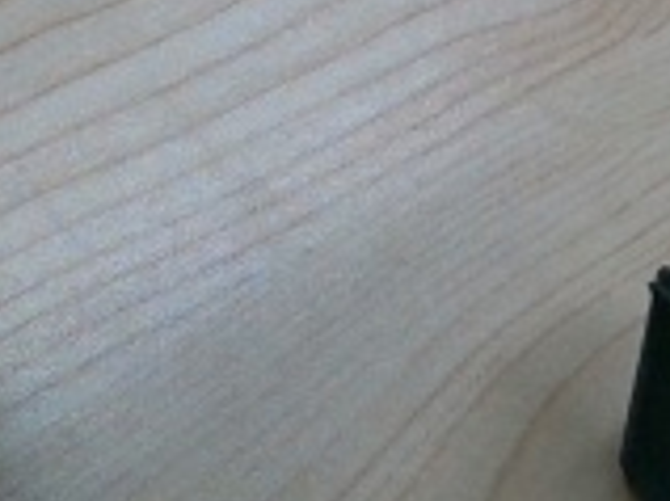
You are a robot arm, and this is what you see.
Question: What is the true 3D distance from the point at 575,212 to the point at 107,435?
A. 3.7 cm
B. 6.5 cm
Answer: B.

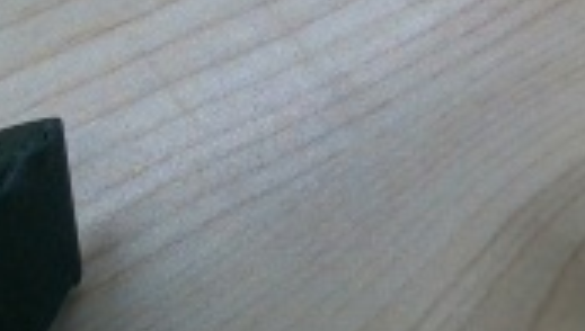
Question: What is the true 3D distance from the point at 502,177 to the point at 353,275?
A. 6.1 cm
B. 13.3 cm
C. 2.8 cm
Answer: C.

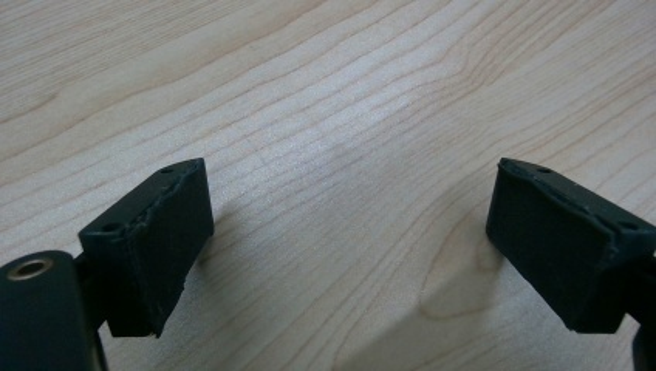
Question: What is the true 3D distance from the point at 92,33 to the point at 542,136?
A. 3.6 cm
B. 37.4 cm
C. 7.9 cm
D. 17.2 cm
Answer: D.

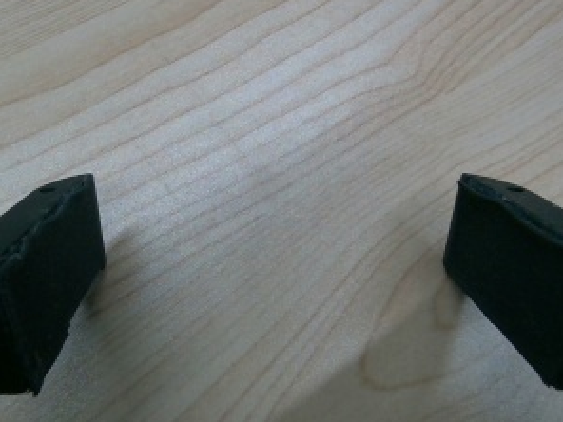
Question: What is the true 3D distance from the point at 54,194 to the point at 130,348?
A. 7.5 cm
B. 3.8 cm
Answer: B.

